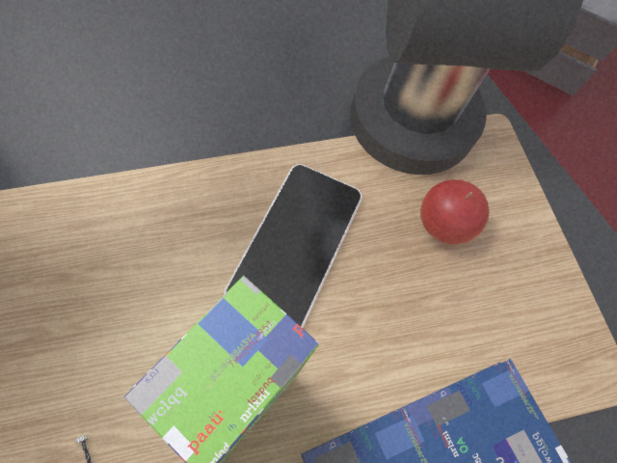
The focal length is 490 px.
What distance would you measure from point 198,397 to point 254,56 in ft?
1.365

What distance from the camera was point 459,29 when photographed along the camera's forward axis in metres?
0.357

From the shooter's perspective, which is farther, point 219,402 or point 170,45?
point 170,45

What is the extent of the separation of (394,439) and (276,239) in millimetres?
197

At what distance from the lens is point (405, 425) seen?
393 millimetres

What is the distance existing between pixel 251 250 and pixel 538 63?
0.281 m

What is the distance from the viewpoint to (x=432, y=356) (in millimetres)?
439

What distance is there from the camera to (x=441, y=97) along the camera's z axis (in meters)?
0.442

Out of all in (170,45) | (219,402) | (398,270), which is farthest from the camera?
(170,45)

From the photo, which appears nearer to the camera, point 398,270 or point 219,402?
point 219,402

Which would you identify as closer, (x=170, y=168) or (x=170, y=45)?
(x=170, y=168)

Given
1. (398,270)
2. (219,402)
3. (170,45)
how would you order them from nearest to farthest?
1. (219,402)
2. (398,270)
3. (170,45)

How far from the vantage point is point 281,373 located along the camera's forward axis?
0.268 metres

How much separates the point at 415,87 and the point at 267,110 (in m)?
0.163

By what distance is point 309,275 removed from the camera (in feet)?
1.467

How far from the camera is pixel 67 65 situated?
1.718ft

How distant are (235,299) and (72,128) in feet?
1.075

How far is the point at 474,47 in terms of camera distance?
36.9 centimetres

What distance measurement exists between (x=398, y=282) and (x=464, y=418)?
12.7 cm

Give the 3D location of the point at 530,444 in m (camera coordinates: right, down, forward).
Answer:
(0.176, 0.169, 0.399)

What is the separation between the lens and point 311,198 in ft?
1.571

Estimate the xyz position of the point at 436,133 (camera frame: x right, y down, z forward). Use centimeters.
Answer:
(12.6, -9.7, 49.3)

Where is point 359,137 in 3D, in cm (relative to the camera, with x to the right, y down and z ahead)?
(5.2, -9.8, 51.1)
